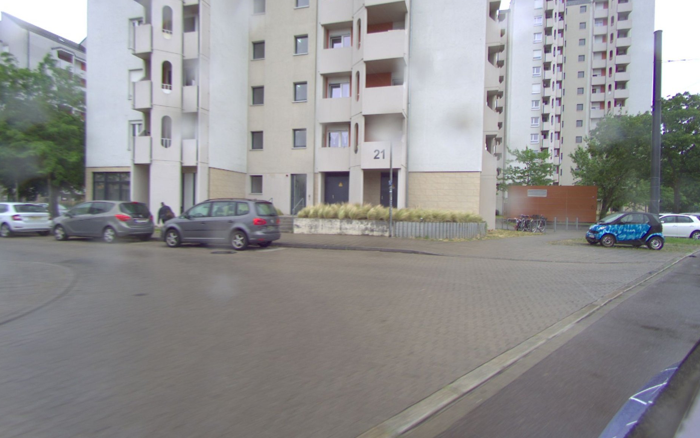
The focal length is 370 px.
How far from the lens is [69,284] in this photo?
21.0 feet

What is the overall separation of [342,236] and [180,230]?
642cm

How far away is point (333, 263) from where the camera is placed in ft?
30.4

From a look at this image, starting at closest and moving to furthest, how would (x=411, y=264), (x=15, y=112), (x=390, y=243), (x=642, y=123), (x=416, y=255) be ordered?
(x=411, y=264) → (x=416, y=255) → (x=390, y=243) → (x=15, y=112) → (x=642, y=123)

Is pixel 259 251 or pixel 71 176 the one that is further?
pixel 71 176

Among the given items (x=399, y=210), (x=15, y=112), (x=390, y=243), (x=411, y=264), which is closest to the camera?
(x=411, y=264)

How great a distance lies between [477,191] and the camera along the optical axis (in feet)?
63.3

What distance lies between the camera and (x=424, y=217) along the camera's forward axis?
54.7 ft

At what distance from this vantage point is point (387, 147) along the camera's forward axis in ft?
60.6

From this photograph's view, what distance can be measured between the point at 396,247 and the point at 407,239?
2.97 m

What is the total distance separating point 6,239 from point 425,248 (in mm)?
16403

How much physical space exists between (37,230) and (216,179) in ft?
26.3

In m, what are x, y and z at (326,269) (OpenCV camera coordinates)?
(-0.53, 1.08, 8.38)

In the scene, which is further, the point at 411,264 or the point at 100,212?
the point at 100,212

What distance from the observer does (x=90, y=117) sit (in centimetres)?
2066

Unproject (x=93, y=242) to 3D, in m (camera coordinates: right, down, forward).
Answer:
(-9.59, 0.86, 13.80)

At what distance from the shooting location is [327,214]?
1771 cm

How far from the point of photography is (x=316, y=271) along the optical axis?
817 cm

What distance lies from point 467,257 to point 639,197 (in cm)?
3504

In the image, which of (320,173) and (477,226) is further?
(320,173)

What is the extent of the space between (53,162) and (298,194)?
1426cm

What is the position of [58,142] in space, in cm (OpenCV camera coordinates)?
(-1874, -471, 2353)

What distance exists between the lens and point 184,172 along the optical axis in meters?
20.0
